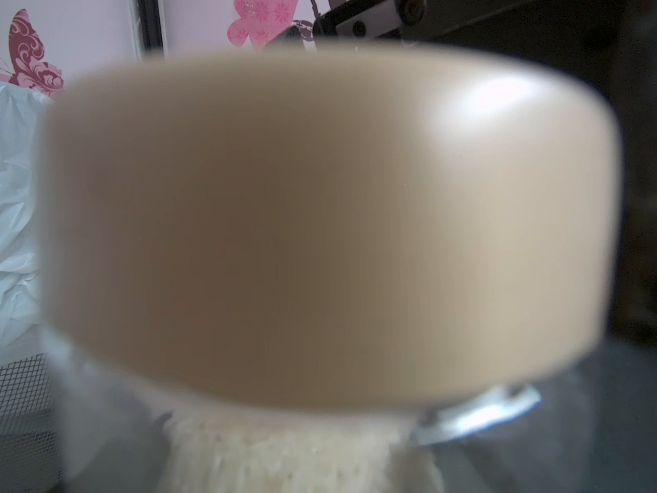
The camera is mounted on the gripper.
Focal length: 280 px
The surface at column 19, row 351 lies at roughly 12.9 cm from the camera.
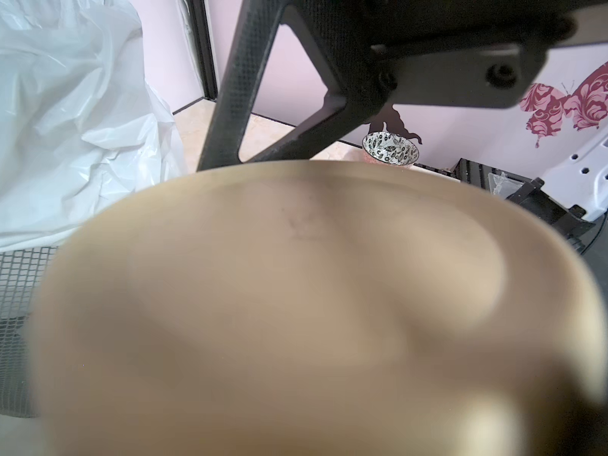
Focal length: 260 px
The surface at column 498, row 134 lies at roughly 56.9 cm from the camera.
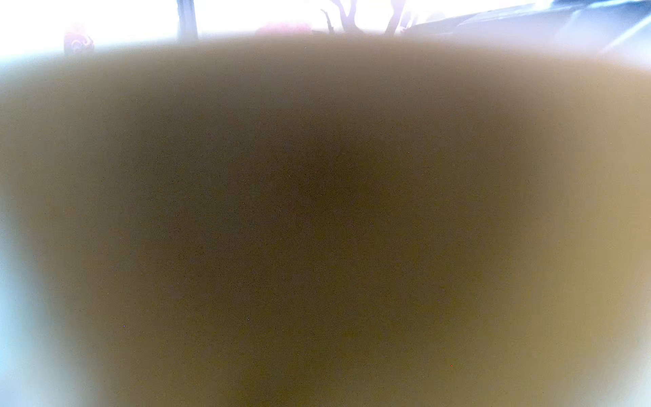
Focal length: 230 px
The surface at column 488, row 43 lies at roughly 6.6 cm from the camera.
